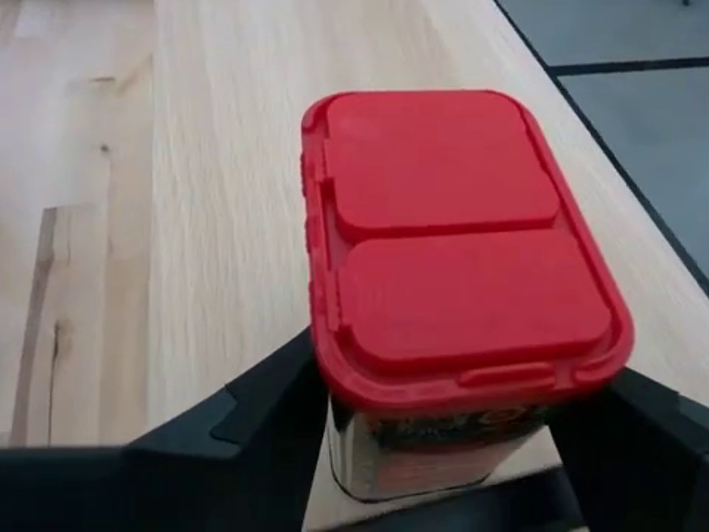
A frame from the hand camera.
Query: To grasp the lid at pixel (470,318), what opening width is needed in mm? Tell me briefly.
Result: Maybe 45 millimetres.
